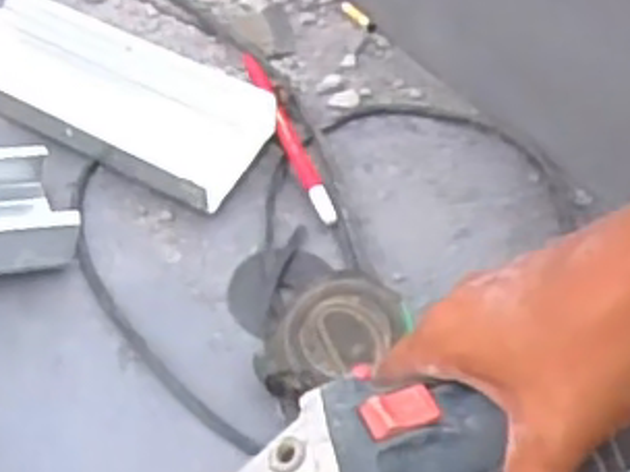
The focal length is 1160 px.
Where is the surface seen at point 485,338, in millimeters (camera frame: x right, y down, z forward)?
(62, 37, 433)

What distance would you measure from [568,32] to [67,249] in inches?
12.57

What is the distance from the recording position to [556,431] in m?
0.419

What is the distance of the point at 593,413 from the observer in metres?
0.415

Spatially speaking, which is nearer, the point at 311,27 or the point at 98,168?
the point at 98,168

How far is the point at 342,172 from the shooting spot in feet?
2.380

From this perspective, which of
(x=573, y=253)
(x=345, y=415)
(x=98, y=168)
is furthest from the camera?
(x=98, y=168)

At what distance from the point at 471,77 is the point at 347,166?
0.344ft

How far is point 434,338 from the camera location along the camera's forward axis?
456 mm

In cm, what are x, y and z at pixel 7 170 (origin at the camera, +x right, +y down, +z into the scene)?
(-18.0, -3.8, 66.8)

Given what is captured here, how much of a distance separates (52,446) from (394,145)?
0.998 feet

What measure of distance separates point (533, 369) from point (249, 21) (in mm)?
437

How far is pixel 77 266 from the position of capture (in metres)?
0.645

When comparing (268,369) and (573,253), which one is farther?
(268,369)

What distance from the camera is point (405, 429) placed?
447 mm

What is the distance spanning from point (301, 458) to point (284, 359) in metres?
0.131

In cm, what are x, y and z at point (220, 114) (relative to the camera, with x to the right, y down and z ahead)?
(-5.8, -7.5, 71.5)

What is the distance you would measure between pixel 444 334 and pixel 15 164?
1.060 ft

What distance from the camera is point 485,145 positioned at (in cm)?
75.3

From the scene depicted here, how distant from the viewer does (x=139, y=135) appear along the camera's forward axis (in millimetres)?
740

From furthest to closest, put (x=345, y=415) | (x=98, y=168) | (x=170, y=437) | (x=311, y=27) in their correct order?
(x=311, y=27)
(x=98, y=168)
(x=170, y=437)
(x=345, y=415)

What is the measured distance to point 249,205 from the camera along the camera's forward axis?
69.8cm

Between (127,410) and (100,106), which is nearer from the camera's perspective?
(127,410)
